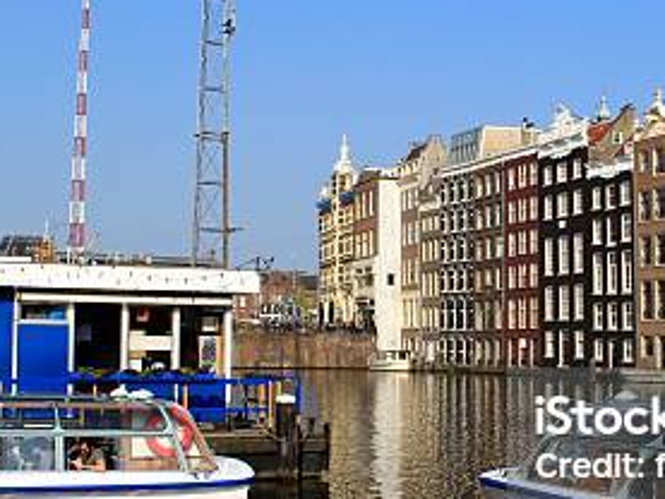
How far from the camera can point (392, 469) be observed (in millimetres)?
39311

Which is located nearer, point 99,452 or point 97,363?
point 99,452

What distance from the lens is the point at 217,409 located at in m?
36.1

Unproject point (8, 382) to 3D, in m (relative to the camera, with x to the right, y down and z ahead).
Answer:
(-9.10, 3.75, 36.21)

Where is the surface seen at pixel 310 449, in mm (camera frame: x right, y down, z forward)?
(-577, 5386, 34264)

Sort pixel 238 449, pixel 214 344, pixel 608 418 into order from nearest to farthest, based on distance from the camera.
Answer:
pixel 608 418 < pixel 238 449 < pixel 214 344

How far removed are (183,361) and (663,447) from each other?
65.9 feet

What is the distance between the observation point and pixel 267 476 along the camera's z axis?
3388 cm

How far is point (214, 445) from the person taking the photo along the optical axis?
110ft

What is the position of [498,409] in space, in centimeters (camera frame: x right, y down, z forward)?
(845, 815, 6483)

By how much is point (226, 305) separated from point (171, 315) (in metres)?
1.74

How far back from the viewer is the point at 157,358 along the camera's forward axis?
128 ft

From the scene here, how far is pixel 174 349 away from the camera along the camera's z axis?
38.7 m

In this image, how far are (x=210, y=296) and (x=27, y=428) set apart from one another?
11.9 m

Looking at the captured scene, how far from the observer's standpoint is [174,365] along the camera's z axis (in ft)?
126

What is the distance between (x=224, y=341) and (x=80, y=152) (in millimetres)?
17899

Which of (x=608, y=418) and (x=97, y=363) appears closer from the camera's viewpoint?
(x=608, y=418)

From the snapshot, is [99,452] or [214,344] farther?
[214,344]

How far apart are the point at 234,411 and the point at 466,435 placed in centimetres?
1636

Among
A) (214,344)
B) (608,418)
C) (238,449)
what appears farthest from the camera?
(214,344)

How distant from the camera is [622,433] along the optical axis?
24.0 metres

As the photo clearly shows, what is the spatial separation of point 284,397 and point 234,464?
5.80 metres

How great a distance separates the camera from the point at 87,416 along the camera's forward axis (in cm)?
2862
